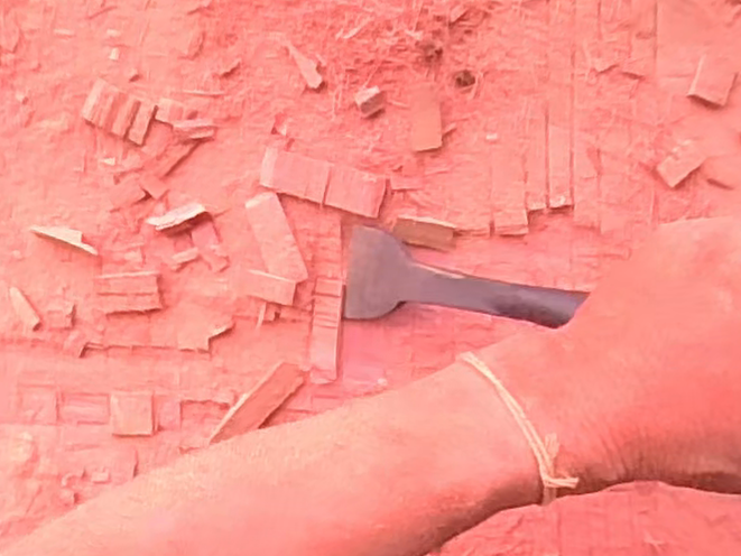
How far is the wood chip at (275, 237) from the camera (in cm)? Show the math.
Edges: (262, 193), (296, 282)
True span ≈ 5.5 cm
Apparent span = √((296 - 262)² + (282 - 193)²) = 95 px
Focal length ≈ 770 px
Distance = focal length · true span / apparent span = 770 · 5.5 / 95 = 44.6 cm
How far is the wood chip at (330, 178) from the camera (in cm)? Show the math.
Edges: (260, 166), (383, 200)
True span ≈ 7.0 cm
Apparent span = √((383 - 260)² + (200 - 166)²) = 128 px
Distance = focal length · true span / apparent span = 770 · 7.0 / 128 = 42.1 cm
